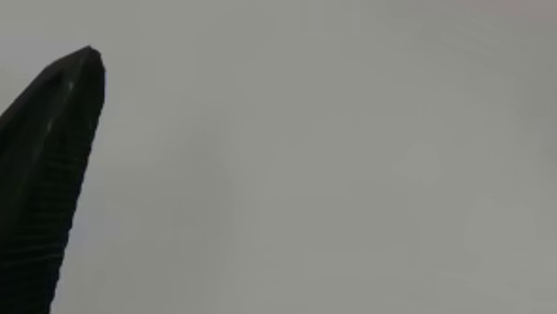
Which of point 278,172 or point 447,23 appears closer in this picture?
point 278,172

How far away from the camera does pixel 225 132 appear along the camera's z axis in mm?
320

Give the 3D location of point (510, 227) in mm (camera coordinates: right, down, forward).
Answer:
(104, 31, 281)

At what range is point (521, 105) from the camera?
0.329m

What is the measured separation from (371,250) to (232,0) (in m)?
0.199

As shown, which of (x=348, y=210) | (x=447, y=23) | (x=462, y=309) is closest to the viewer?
(x=462, y=309)

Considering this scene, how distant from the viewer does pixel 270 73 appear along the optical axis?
0.348 m

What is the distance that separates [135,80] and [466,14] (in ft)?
0.683

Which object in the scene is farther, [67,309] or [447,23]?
[447,23]

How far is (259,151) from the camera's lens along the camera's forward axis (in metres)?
0.311

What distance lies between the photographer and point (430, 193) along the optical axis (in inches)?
11.57

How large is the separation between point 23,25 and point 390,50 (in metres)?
0.230

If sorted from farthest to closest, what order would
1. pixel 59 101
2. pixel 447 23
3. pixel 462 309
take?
pixel 447 23 > pixel 462 309 > pixel 59 101

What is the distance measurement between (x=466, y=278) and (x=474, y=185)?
0.166ft

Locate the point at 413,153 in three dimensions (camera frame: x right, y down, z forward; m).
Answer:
(0.068, -0.002, 0.310)

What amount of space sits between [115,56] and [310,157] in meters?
0.138

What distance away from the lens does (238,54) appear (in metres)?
0.360

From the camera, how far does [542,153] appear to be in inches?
12.11

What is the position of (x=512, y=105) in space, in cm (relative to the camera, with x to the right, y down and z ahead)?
(12.6, -2.8, 32.9)

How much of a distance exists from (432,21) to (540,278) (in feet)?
0.574

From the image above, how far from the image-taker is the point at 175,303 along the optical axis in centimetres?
25.9

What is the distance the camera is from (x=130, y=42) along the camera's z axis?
368mm

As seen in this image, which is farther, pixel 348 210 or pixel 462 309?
pixel 348 210
